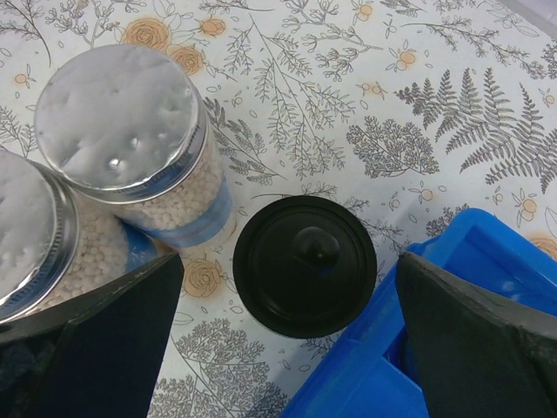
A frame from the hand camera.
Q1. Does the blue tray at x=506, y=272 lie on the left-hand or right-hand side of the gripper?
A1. right

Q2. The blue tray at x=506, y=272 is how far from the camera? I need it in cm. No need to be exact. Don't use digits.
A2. twenty-one centimetres

